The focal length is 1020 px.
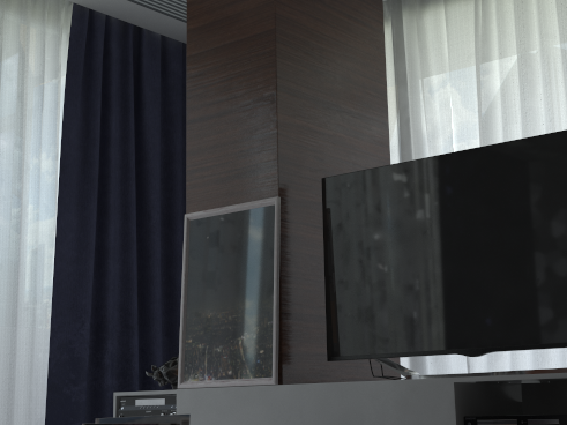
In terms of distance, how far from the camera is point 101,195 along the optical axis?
17.9ft

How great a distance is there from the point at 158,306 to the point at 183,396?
160cm

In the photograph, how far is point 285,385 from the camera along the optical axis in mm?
3697

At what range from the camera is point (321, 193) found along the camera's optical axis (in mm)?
4129

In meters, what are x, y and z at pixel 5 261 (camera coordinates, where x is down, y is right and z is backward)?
(0.23, -1.34, -4.92)

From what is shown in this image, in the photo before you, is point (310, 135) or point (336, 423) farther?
point (310, 135)

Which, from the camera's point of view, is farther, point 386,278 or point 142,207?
point 142,207

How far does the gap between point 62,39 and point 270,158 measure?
1960 millimetres

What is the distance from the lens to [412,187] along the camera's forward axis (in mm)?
3705

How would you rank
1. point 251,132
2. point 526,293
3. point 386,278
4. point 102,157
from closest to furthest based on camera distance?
point 526,293, point 386,278, point 251,132, point 102,157

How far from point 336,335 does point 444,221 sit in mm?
610

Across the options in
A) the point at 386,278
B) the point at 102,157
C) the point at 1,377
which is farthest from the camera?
the point at 102,157

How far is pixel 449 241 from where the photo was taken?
3.58 metres

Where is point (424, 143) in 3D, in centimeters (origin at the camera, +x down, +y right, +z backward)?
(-36, 74, -533)

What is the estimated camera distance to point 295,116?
4.06m

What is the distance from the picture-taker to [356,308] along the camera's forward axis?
3794 millimetres

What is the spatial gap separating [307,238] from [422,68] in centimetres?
170

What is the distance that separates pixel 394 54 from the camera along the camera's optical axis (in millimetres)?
5488

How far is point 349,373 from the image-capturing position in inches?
162

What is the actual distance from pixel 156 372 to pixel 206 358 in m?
0.58

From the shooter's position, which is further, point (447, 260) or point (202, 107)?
point (202, 107)

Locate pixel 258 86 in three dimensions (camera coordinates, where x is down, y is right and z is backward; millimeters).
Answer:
(-506, -101, -4057)

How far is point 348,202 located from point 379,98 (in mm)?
853
